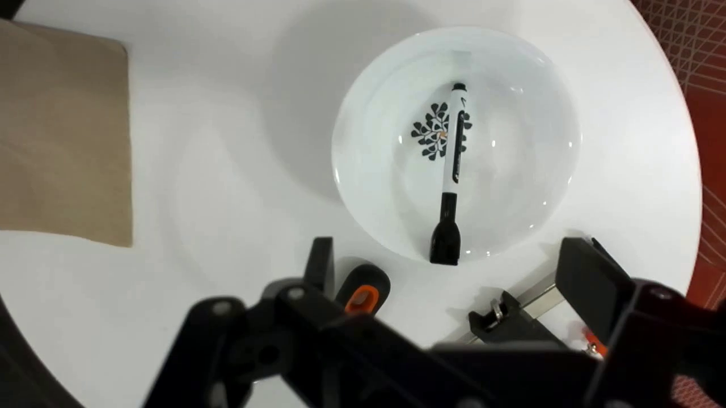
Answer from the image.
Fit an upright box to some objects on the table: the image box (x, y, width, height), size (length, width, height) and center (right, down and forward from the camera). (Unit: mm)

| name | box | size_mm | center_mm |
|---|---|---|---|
| white bowl | [332, 27, 249, 235] | [149, 149, 56] | [59, -40, 282] |

